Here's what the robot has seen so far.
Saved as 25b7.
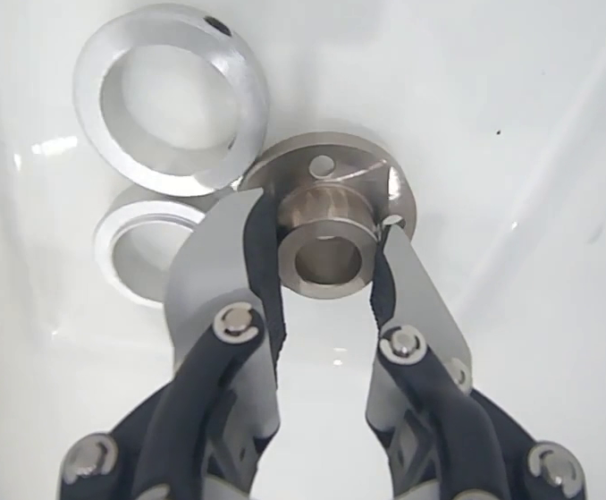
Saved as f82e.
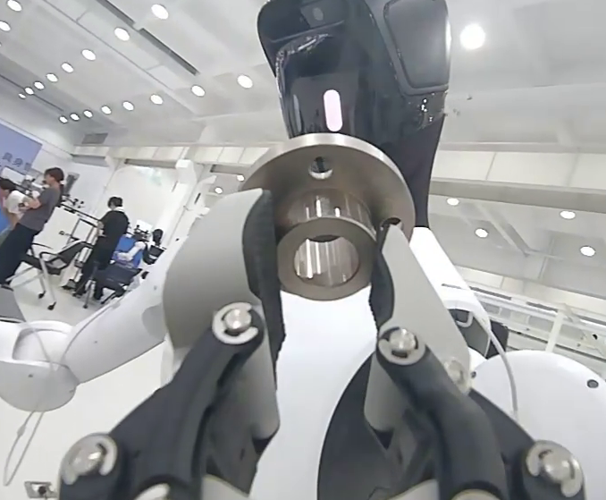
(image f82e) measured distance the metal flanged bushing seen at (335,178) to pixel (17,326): 695 millimetres.
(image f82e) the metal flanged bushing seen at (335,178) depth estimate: 133 millimetres.
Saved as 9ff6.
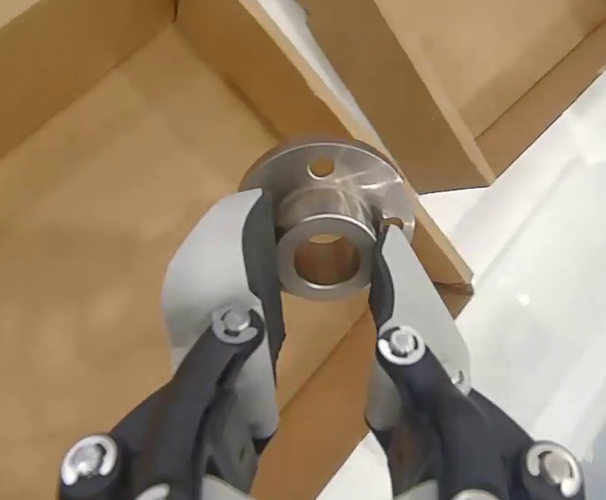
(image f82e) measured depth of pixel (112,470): 70 millimetres.
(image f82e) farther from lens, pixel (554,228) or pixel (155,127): Pixel (155,127).
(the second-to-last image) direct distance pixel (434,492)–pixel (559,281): 9078 millimetres.
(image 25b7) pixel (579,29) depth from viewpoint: 112 millimetres.
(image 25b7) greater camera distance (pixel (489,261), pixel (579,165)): Pixel (489,261).
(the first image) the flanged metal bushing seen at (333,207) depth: 125 millimetres.
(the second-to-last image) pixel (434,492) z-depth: 65 millimetres.
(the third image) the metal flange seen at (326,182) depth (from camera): 123 millimetres.
